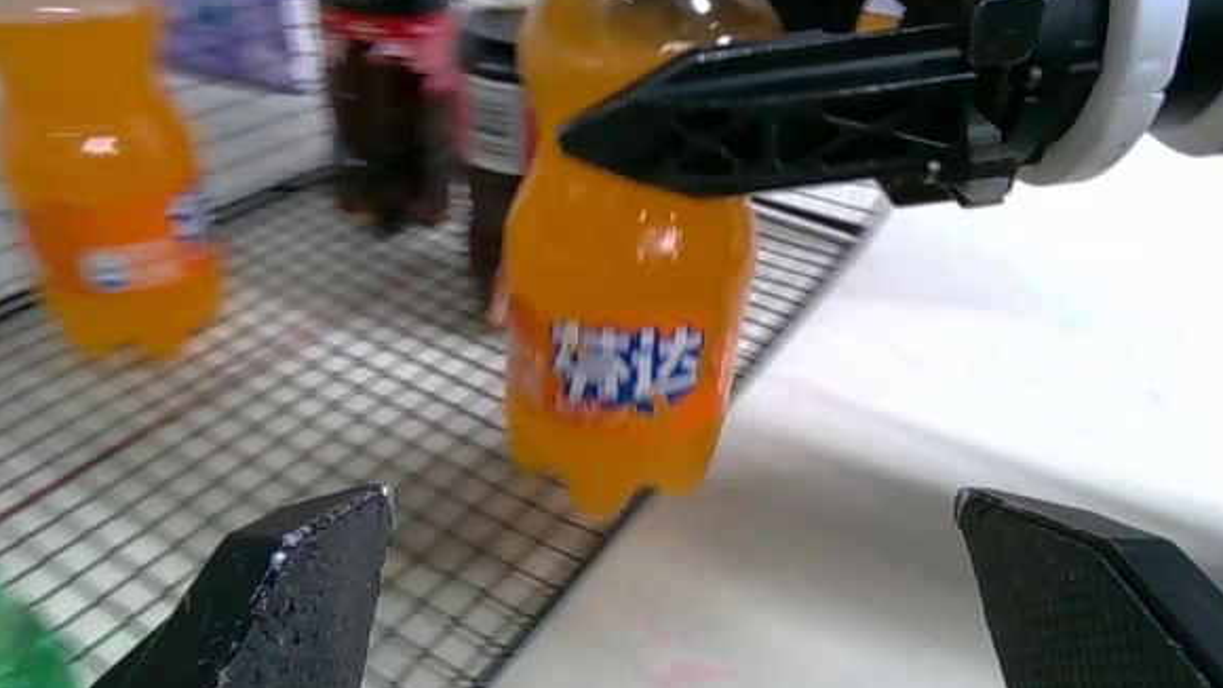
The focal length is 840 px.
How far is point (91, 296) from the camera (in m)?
0.287
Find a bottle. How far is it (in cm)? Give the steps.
Pixel: (93, 150)
Endpoints: (1, 168), (176, 112)
Apparent size = sqrt((176 - 1)**2 + (168 - 112)**2) = 184 px
True size ~ 5.7 cm
Depth = focal length * true size / apparent size = 840 * 5.7 / 184 = 26.0 cm
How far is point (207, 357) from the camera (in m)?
0.320
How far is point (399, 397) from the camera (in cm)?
30.6
